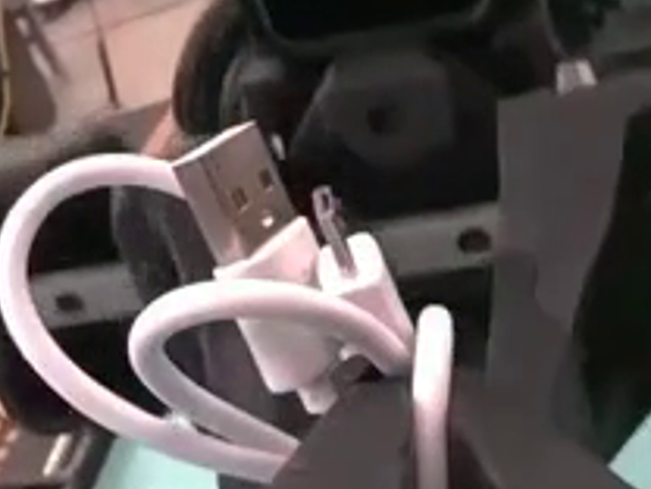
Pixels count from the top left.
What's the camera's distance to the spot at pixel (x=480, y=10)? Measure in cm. Approximately 17.5 centimeters.
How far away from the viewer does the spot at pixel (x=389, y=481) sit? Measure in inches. Approximately 3.0 inches.
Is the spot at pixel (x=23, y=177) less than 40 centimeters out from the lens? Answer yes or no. Yes.
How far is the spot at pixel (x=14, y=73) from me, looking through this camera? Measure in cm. Approximately 387.3 centimeters.
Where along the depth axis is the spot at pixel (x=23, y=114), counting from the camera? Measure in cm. Approximately 388.6 centimeters.
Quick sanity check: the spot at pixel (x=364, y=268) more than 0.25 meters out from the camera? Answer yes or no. No.
